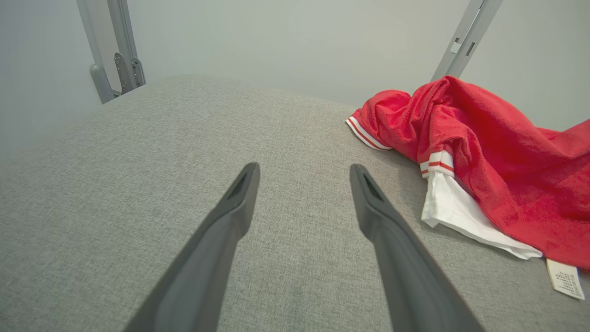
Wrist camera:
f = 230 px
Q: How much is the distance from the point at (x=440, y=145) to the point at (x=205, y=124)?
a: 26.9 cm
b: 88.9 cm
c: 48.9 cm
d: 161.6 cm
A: a: 26.9 cm
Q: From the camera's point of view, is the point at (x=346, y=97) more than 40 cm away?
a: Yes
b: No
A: a: Yes
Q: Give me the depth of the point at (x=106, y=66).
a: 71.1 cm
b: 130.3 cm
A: a: 71.1 cm
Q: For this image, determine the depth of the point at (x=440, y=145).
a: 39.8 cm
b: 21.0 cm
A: b: 21.0 cm
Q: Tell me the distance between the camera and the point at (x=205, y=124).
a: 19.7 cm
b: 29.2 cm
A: b: 29.2 cm
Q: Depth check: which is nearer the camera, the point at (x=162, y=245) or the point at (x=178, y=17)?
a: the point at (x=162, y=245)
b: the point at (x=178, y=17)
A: a: the point at (x=162, y=245)
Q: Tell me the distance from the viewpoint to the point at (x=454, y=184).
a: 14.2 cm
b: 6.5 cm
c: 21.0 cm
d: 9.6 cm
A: c: 21.0 cm
